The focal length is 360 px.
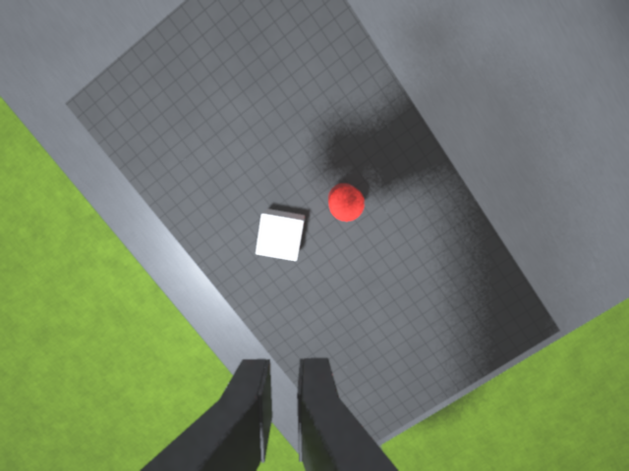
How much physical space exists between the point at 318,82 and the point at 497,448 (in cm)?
132.5

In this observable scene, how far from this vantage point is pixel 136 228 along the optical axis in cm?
38.1

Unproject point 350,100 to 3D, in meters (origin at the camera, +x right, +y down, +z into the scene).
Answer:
(0.035, -0.132, 0.353)

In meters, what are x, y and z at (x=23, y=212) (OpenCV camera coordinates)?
(-0.847, -0.067, 1.050)

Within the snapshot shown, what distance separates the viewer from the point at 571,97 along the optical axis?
350 mm

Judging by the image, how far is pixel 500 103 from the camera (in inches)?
13.87

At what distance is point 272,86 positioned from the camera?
1.154ft

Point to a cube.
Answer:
(280, 235)

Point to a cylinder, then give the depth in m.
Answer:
(345,202), 0.320 m

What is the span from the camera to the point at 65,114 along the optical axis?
360 millimetres

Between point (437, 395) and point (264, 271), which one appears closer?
point (264, 271)

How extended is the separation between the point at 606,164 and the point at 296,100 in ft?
1.04

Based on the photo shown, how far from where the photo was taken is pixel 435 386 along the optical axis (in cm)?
41.2

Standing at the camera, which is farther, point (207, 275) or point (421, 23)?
point (207, 275)

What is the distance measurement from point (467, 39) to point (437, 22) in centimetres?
3.3

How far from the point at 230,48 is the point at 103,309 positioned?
3.378 feet

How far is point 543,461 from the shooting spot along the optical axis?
3.891ft

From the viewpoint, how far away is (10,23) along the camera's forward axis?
1.130 feet

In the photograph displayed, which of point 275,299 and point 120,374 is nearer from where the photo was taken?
point 275,299
